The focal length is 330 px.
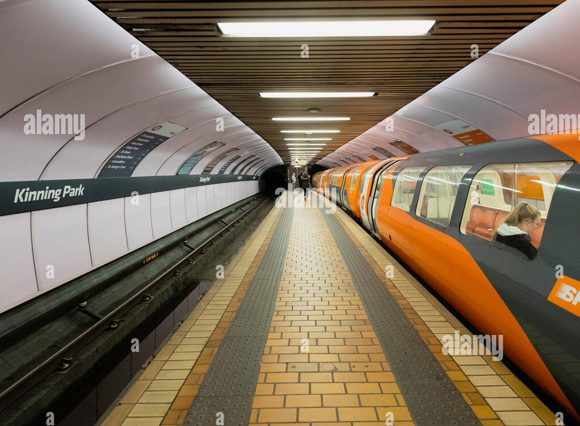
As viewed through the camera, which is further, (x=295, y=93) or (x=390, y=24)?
(x=295, y=93)

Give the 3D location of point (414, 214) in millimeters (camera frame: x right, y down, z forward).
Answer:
(2143, 35, 5612)

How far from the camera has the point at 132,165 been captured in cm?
855

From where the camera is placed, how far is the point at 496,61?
5.24 metres

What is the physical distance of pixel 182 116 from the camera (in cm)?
764

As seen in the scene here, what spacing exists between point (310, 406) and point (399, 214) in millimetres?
4583

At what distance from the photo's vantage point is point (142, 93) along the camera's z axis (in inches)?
223

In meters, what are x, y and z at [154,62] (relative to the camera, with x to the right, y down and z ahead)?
(-1.90, -2.12, 4.90)

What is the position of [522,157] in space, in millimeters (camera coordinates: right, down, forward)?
(2094, -497, 2921)

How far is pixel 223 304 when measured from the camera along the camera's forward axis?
15.2 ft

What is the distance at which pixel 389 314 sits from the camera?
4150mm

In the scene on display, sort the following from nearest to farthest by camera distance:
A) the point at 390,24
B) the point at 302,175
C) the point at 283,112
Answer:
the point at 390,24, the point at 283,112, the point at 302,175

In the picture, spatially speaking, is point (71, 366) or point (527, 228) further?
point (71, 366)

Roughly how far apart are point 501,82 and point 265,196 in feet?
101

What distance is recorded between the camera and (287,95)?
247 inches

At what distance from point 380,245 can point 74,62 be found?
719 cm

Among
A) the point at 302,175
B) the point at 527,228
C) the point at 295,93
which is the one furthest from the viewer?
the point at 302,175

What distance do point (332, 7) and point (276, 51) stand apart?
117 centimetres

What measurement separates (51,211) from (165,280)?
273 centimetres

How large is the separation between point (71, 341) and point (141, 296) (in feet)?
6.08

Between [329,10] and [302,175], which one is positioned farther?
[302,175]

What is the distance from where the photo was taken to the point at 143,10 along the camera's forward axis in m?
3.19

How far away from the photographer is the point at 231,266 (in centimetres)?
655
